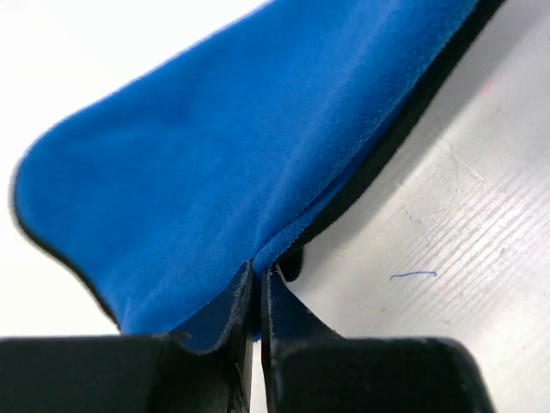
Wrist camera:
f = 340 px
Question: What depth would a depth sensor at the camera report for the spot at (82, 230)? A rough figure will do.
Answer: I'd estimate 23cm.

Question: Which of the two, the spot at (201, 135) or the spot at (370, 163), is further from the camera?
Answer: Probably the spot at (201, 135).

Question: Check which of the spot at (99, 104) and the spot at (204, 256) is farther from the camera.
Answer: The spot at (99, 104), by depth.

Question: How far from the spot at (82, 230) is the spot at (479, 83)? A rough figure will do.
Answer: It's about 26cm.

